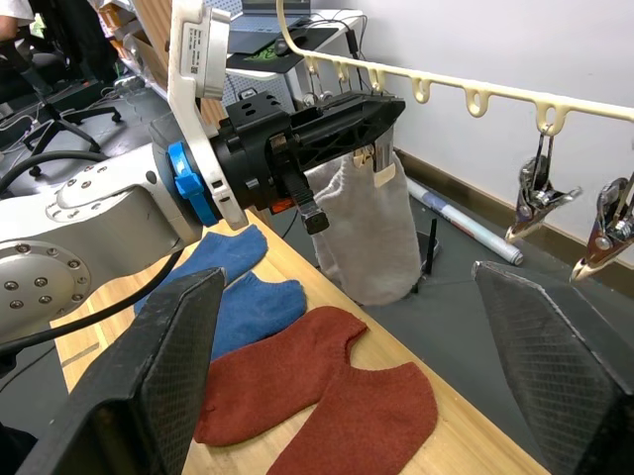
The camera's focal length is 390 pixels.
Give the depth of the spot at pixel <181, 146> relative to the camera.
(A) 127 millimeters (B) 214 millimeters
(B) 214 millimeters
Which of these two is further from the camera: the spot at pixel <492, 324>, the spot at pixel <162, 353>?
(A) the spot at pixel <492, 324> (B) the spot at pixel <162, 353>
(A) the spot at pixel <492, 324>
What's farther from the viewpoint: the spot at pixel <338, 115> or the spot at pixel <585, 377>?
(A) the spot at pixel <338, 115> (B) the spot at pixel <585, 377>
(A) the spot at pixel <338, 115>
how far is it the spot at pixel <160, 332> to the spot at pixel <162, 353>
4 millimeters
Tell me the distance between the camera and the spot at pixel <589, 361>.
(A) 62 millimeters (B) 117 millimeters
(A) 62 millimeters
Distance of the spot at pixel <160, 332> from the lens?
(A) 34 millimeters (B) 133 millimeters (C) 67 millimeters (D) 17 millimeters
(C) 67 millimeters
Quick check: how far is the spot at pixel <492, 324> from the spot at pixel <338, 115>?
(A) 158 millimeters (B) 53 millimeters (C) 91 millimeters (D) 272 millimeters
(A) 158 millimeters
